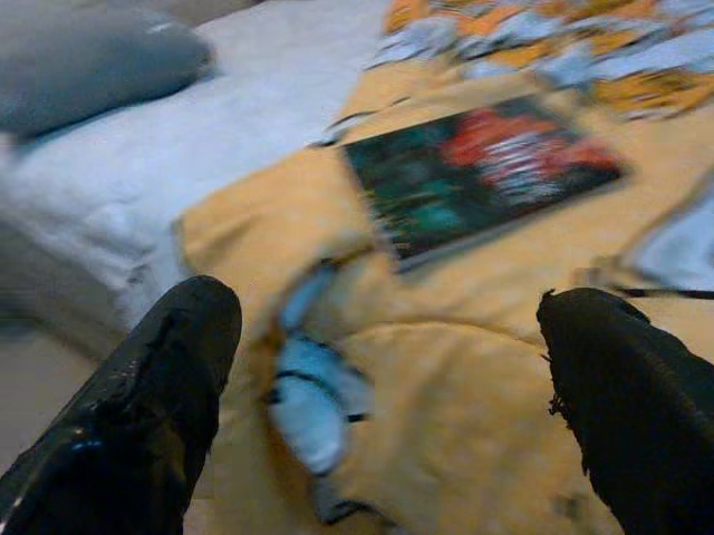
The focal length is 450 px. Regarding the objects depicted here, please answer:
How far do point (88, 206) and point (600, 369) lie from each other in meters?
0.685

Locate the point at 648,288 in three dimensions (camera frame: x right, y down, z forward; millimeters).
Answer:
(172, 14, 268)

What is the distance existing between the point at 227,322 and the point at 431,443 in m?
0.255

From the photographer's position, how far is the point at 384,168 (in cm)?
37.4

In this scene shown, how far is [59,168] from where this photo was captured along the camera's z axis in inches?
27.76

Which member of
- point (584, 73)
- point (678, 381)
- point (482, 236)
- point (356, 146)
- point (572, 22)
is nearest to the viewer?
point (678, 381)

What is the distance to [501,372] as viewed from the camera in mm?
281

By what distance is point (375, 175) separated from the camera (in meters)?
0.371

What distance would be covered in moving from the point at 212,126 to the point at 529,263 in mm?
532

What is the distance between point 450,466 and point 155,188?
1.556 feet

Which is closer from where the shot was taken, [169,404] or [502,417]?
[169,404]

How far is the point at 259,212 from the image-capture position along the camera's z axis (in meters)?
0.387

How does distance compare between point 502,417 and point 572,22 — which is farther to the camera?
point 572,22

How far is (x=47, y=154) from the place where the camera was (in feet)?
2.478

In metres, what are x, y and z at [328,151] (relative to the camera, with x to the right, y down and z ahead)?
(-0.027, -0.103, 0.417)

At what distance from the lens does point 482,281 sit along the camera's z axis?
305 mm

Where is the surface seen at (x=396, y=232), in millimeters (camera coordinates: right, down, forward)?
(28, -23, 332)

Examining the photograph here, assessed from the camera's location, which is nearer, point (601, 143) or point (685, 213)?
point (685, 213)

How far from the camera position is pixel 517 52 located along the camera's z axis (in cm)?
50.7

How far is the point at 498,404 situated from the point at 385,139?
23.7 centimetres

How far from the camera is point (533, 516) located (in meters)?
0.278

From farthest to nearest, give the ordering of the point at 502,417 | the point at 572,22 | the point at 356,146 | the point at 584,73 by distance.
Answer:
the point at 572,22 → the point at 584,73 → the point at 356,146 → the point at 502,417
